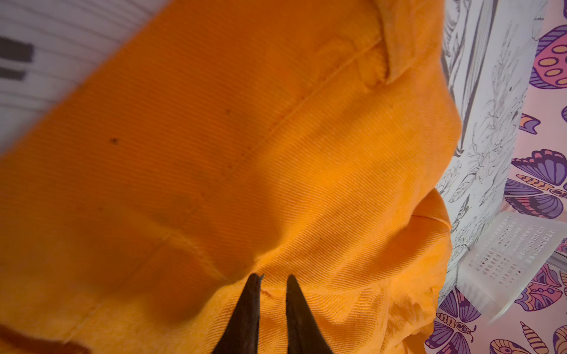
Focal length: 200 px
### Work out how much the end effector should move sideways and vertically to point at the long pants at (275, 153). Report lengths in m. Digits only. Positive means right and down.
[0.000, -0.061]

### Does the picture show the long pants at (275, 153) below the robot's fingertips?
no

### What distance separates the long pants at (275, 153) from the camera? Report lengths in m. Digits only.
0.073

